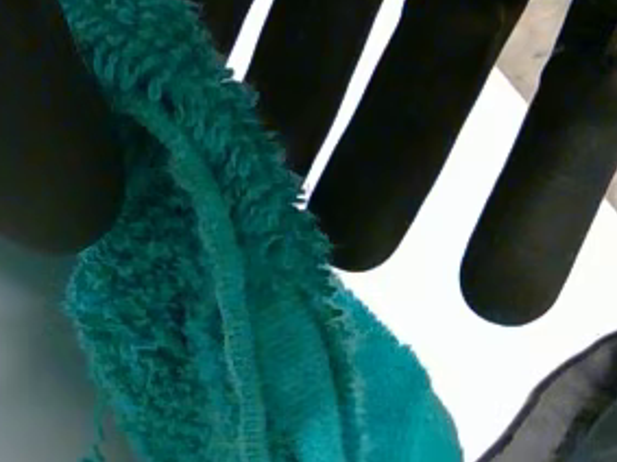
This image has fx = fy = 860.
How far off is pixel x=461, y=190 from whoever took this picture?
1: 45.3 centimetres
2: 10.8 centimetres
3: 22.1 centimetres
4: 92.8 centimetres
1
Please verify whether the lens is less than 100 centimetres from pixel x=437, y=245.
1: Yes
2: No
1
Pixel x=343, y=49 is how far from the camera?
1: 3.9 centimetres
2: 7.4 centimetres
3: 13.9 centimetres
3
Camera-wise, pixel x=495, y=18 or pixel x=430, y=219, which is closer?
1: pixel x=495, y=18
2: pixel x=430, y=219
1
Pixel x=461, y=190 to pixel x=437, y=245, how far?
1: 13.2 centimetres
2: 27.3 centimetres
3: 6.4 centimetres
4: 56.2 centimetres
3
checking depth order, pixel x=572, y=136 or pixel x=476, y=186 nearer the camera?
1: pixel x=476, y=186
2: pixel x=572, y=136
2
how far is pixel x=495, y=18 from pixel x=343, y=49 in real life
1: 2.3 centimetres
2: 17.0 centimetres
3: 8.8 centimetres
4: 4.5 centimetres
1
